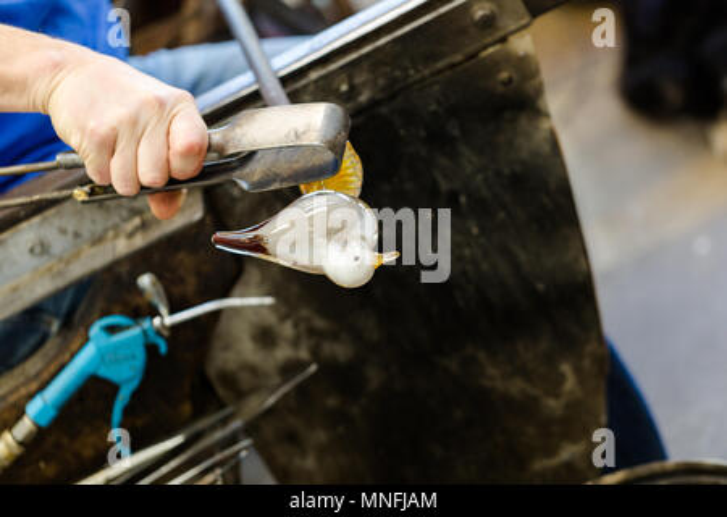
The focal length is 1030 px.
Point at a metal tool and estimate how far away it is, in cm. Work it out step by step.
Pixel: (189, 435)
Edges: (79, 483), (317, 370)
Span in the image = sqrt((317 - 79)**2 + (483 - 370)**2) = 263 px
Real span ~ 22.1 cm
Distance from the camera = focal length * real span / span in the image = 1030 * 22.1 / 263 = 86.6 cm
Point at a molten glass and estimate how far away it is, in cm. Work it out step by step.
Pixel: (343, 176)
Edges: (304, 193), (362, 165)
Span in the image = sqrt((362 - 304)**2 + (193 - 165)**2) = 64 px
Real span ~ 4.3 cm
Distance from the camera = focal length * real span / span in the image = 1030 * 4.3 / 64 = 69.2 cm
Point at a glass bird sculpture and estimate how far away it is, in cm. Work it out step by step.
Pixel: (315, 238)
Edges: (214, 235), (398, 252)
Span in the image = sqrt((398 - 214)**2 + (252 - 235)**2) = 185 px
Real span ~ 10.7 cm
Distance from the camera = focal length * real span / span in the image = 1030 * 10.7 / 185 = 59.6 cm
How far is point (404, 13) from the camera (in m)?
0.78
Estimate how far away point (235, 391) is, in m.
0.96
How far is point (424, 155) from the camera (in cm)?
85.1
